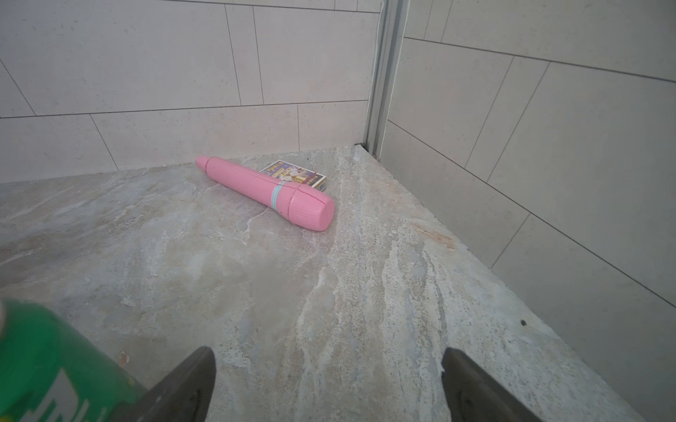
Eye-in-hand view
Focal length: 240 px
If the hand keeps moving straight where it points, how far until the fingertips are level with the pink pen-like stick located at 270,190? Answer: approx. 20.6 cm
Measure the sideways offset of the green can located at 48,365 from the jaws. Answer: left by 9.8 cm
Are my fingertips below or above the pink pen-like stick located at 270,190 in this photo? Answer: below
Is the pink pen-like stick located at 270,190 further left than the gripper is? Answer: yes
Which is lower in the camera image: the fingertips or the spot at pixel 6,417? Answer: the spot at pixel 6,417
